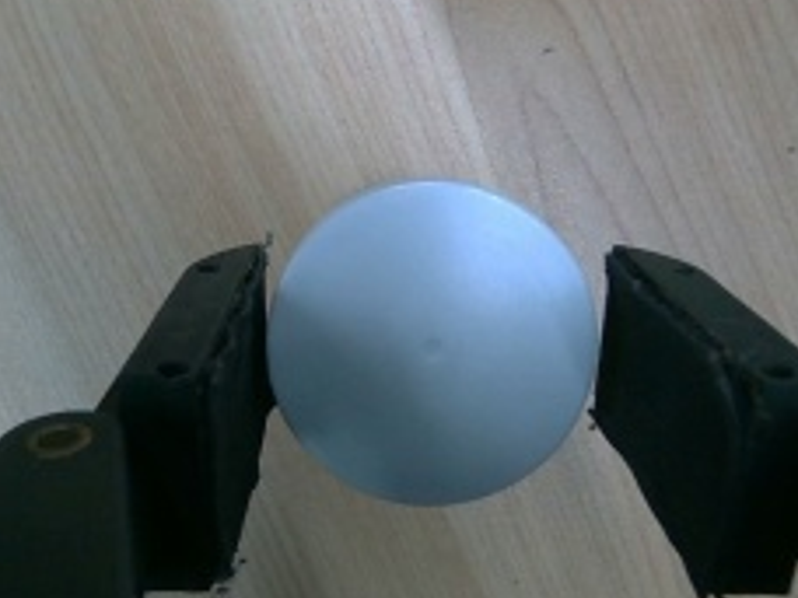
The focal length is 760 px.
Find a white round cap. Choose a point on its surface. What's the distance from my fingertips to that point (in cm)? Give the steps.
Where the fingertips would meet: pixel (429, 299), depth ≈ 11.2 cm
White round cap: pixel (428, 319), depth ≈ 8.4 cm
Forward = object depth - fingertip depth = 8.4 - 11.2 = -2.8 cm
Right of the fingertips ≈ -0.2 cm
Down from the fingertips ≈ 0.1 cm
Distance = √(forward² + right² + down²) = √((-2.8)² + (-0.2)² + 0.1²) = 2.8 cm
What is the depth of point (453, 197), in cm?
8.5
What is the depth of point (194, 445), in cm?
7.1
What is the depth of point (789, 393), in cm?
6.8
